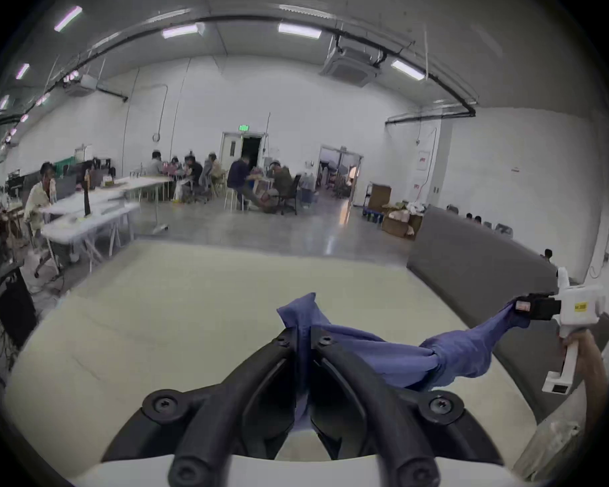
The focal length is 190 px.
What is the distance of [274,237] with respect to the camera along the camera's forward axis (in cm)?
281.3

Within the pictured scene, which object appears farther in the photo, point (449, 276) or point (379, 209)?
point (379, 209)

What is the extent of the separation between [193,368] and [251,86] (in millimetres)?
7420

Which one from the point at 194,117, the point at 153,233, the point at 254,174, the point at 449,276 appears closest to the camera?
the point at 449,276

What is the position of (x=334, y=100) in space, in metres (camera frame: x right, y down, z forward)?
(1.097, -5.161, 5.519)

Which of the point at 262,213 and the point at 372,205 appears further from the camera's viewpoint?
the point at 372,205

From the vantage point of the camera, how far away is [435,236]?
3.441ft

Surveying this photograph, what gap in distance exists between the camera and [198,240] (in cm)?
220.0

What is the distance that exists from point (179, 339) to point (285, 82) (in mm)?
7453

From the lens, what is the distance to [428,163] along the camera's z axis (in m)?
6.06

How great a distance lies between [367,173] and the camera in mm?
6817

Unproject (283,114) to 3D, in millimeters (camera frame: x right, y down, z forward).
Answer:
(-712, -4431, 5495)

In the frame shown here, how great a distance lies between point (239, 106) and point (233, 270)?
6.63 metres

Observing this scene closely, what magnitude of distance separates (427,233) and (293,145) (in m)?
6.02

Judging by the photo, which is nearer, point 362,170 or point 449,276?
point 449,276

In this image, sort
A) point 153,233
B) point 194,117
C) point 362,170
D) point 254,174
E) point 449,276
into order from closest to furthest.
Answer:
point 449,276 < point 153,233 < point 254,174 < point 194,117 < point 362,170

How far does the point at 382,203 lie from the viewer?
515.2 cm

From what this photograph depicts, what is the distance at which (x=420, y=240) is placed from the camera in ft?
3.88

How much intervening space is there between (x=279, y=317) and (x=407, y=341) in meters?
0.51

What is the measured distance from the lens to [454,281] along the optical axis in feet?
2.81

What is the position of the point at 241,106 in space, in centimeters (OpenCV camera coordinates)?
(-209.6, -466.8, 510.3)

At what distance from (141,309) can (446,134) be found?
9.08 metres

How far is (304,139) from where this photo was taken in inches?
235.30
